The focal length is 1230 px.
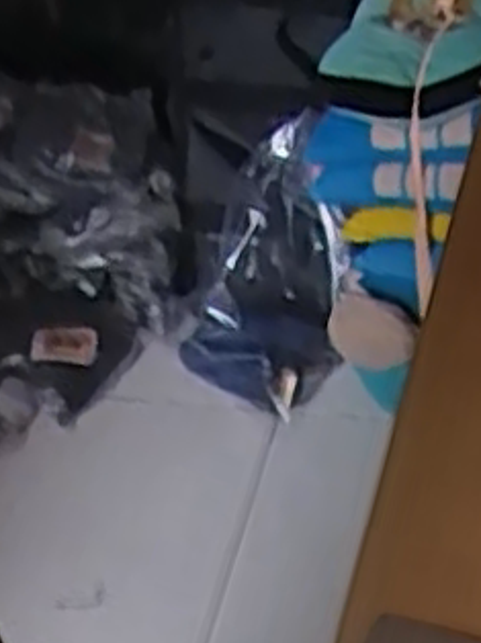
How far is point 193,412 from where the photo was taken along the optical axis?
1614 mm

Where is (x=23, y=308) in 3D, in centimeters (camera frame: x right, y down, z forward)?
(-29.5, -1.7, 174.1)

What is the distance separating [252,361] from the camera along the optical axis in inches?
61.85

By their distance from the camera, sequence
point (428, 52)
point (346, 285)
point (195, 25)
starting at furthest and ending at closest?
point (195, 25) → point (346, 285) → point (428, 52)

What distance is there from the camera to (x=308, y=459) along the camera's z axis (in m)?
1.540

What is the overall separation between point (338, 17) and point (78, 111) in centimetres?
39.2

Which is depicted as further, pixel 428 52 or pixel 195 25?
pixel 195 25

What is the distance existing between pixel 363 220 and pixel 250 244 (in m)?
0.229

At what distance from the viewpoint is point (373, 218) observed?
139.6 cm

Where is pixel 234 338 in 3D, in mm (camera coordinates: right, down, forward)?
(-7, 23, 1577)

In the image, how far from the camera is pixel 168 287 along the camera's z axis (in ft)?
5.387

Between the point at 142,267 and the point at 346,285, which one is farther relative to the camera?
the point at 142,267

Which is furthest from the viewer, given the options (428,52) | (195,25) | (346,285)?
(195,25)

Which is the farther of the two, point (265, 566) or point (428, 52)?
point (265, 566)

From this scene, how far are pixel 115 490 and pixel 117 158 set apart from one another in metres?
0.428

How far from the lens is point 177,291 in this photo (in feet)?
5.393

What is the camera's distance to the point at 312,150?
1.443 meters

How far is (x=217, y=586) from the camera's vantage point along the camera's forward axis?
1474 millimetres

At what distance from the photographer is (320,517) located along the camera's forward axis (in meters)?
1.489

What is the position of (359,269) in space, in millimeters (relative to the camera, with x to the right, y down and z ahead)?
(137, -60, 1426)

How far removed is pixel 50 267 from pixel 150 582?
463 mm

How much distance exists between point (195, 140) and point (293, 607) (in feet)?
2.067

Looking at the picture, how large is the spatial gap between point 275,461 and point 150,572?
207 mm
